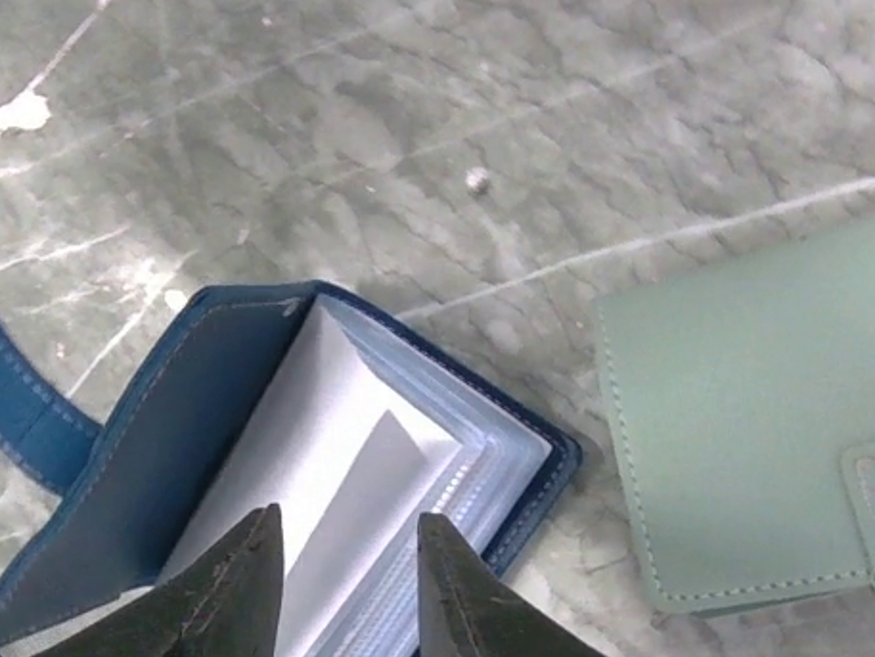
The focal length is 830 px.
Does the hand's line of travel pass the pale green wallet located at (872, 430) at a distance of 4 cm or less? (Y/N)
N
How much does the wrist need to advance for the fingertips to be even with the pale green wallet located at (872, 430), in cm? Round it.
2 cm
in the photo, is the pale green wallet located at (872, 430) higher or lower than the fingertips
higher
